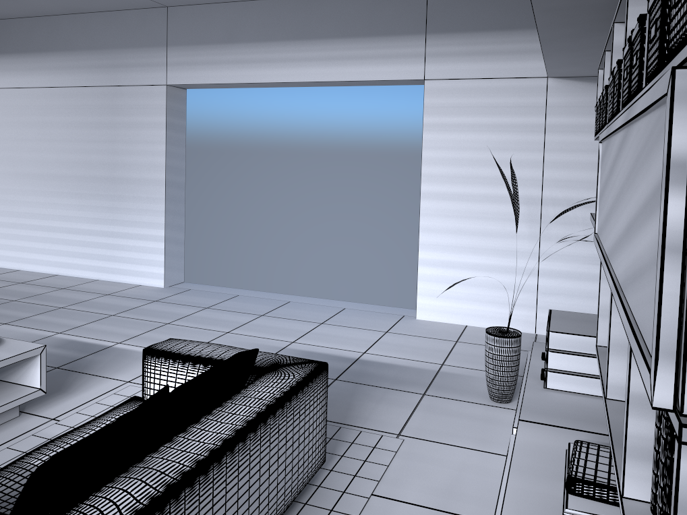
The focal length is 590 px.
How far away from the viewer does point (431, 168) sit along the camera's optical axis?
17.7 feet

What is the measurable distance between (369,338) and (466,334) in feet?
2.87

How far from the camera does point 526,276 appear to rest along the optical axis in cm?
524

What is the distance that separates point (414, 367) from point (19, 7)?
5.79 m

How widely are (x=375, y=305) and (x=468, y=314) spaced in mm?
1037

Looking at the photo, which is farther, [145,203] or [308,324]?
[145,203]

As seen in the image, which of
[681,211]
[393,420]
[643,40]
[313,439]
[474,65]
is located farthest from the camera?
[474,65]

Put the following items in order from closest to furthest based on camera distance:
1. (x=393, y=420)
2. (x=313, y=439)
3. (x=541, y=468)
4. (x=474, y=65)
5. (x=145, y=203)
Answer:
1. (x=541, y=468)
2. (x=313, y=439)
3. (x=393, y=420)
4. (x=474, y=65)
5. (x=145, y=203)

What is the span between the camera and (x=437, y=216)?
5.44 metres

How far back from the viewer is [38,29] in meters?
6.77

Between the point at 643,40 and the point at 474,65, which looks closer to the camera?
the point at 643,40

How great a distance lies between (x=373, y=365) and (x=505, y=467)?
222 centimetres

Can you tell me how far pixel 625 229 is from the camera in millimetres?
1215

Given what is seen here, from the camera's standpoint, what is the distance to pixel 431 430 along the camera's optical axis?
134 inches

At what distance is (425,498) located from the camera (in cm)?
275

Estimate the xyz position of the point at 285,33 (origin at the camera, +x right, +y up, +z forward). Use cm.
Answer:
(-58, 222, 569)

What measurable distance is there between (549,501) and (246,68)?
5.06 m

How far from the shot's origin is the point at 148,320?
5358mm

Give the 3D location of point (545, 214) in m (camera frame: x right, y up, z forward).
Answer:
(1.74, 0.38, 5.10)

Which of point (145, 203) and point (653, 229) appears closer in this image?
point (653, 229)

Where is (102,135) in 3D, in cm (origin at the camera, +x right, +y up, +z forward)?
(-274, 139, 665)

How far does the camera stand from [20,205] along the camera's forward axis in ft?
23.7

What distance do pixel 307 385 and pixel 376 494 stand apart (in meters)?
0.62
